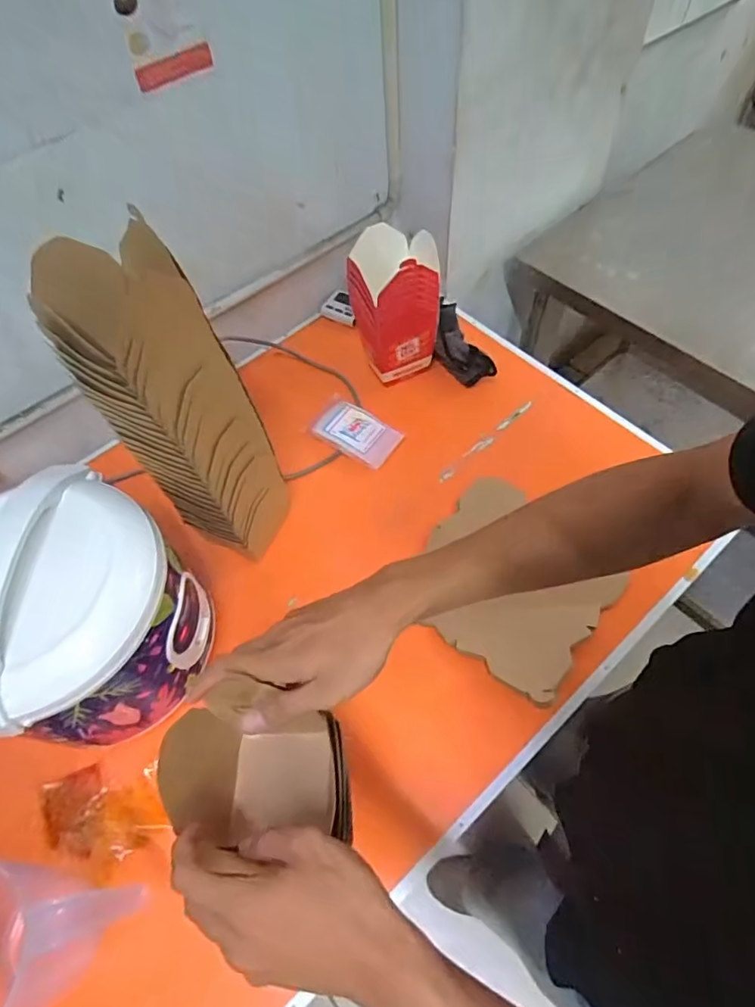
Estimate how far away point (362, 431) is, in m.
0.841
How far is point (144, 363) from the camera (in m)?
0.522
